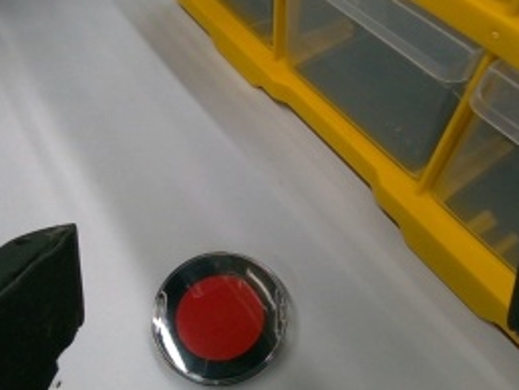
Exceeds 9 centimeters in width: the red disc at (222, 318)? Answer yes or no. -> no
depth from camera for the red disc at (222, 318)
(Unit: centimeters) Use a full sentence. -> From the viewpoint of this photo, the red disc at (222, 318) is 20.0 centimeters away.
